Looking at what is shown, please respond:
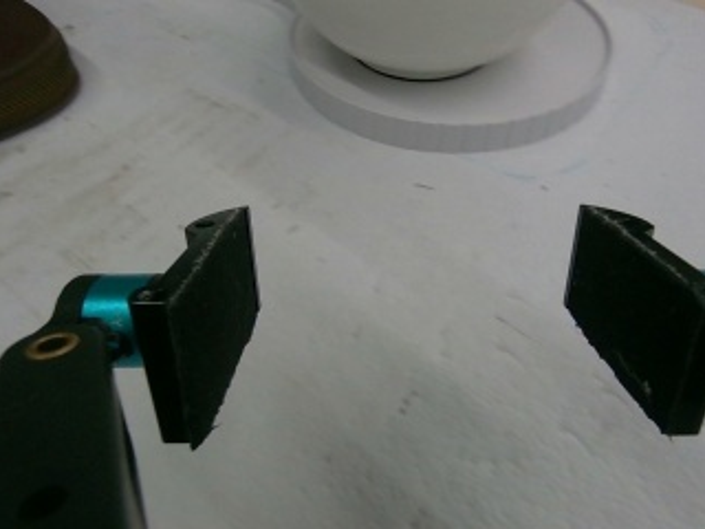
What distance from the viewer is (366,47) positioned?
199 millimetres

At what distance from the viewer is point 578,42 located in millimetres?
234

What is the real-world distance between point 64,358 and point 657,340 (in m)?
0.091

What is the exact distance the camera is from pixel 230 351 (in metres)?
0.095

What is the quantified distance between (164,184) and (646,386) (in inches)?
7.41

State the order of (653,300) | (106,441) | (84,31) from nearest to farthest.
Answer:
(106,441) → (653,300) → (84,31)

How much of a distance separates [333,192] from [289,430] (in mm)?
97

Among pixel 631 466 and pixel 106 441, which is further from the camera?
pixel 631 466

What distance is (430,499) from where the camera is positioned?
12.5 cm

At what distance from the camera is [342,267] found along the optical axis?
6.81 inches

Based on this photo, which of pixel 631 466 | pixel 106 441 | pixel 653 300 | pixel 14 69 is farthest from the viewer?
pixel 14 69

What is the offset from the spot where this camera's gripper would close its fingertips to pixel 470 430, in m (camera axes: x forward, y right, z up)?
(0.023, 0.020, -0.041)

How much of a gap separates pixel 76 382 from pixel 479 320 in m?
0.122

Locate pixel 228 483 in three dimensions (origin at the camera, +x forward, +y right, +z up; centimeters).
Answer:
(13.1, -3.4, -6.0)

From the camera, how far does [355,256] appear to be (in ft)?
0.577

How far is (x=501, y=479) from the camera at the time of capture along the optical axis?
127mm

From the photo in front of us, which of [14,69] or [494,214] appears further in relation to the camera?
[14,69]

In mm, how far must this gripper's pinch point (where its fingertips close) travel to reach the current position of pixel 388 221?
77

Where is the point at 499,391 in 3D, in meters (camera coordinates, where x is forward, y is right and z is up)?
(0.142, 0.044, -0.038)

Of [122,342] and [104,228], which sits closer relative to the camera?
[122,342]

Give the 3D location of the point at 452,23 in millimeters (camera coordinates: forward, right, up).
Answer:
(175, 37, 89)

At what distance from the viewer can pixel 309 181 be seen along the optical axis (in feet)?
0.659

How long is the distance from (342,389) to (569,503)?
69 mm

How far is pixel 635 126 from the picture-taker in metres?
0.212

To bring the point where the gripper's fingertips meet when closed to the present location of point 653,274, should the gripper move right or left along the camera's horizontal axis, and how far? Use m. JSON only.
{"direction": "right", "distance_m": 0.037}

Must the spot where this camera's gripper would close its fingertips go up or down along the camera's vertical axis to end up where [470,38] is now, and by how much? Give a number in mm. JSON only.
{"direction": "up", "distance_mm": 94}

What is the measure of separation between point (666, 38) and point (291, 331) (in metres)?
0.263
